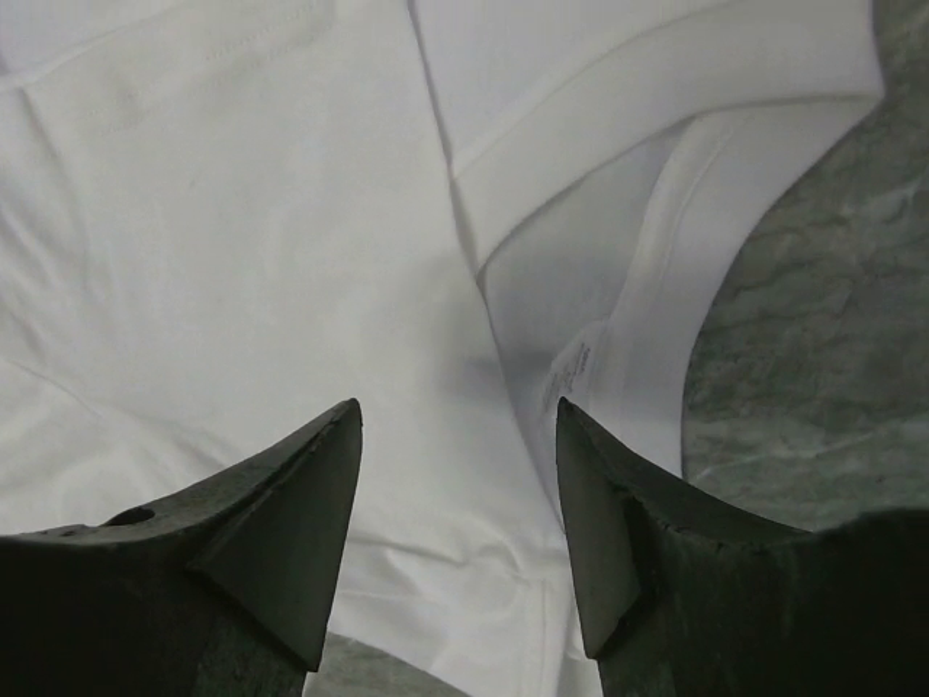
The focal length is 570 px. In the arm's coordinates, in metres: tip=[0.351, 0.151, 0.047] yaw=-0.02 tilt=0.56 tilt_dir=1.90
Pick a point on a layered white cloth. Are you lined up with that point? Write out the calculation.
Layered white cloth: at (269, 199)
Where the gripper would land: (483, 367)
Gap right in the picture ≈ -0.066 m
Gap up in the picture ≈ 0.051 m
Picture right, in the arm's axes = (cos(yaw), sin(yaw)) = (cos(-0.02), sin(-0.02)) = (1.000, -0.020)
Picture up, in the arm's axes = (-sin(yaw), cos(yaw)) = (0.020, 1.000)
Move = gap right × picture right + gap up × picture up = -0.066 × (1.000, -0.020) + 0.051 × (0.020, 1.000) = (-0.065, 0.052) m
New position = tip + move = (0.351, 0.151) + (-0.065, 0.052) = (0.286, 0.203) m
Distance to move = √((-0.065)² + 0.052²) = 0.083 m
Lined up (within 0.02 m)? 0.083 ≥ 0.02, so no
